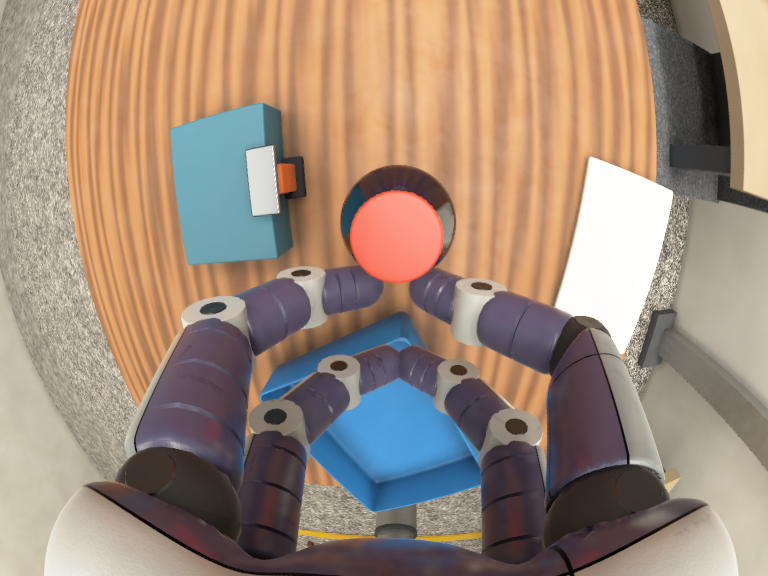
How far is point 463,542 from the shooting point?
1893mm

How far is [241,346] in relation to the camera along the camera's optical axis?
103 millimetres

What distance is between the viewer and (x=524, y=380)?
0.354 meters

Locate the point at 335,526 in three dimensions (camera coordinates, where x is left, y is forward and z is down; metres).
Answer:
(0.358, 1.844, 1.761)

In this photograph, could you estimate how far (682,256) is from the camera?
101.7cm

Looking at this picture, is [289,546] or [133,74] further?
[133,74]

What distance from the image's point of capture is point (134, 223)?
0.308m

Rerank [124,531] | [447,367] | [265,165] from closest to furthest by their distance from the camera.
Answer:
[124,531]
[447,367]
[265,165]

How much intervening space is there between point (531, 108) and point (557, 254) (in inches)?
5.99

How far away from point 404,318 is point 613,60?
0.372m

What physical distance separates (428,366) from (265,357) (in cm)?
24.7

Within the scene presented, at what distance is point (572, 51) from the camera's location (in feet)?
0.713

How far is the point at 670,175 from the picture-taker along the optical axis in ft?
1.748

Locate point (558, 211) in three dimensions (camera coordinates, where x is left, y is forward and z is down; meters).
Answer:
(-0.178, 0.281, -0.078)

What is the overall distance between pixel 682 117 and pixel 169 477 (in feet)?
3.435

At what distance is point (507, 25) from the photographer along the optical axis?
0.216 m

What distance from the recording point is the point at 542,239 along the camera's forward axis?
292 millimetres

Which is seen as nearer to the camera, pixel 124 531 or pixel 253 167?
pixel 124 531

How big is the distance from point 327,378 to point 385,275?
9.3 centimetres

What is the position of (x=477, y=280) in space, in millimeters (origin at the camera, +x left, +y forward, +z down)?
(-47, 154, -4)

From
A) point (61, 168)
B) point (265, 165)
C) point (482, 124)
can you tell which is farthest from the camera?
point (61, 168)

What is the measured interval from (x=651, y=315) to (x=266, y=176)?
166.6 centimetres
